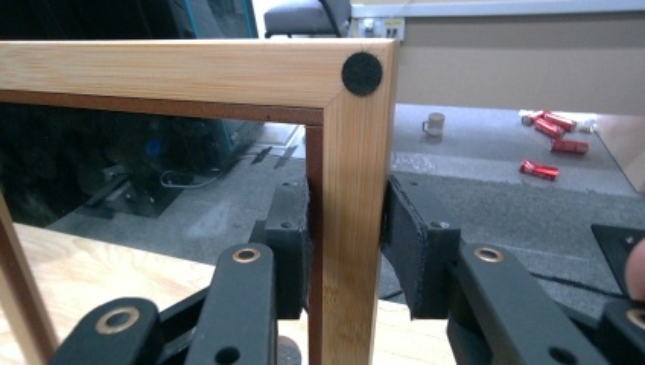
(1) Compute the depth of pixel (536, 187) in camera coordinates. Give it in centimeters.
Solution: 138.8 cm.
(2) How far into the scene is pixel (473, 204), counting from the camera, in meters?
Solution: 1.349 m.
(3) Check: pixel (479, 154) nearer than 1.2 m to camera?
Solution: No.
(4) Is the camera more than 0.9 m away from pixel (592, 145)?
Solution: Yes.
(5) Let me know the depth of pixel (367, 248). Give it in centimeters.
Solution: 9.6 cm.
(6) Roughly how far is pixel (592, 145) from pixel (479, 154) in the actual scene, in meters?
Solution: 0.535 m.
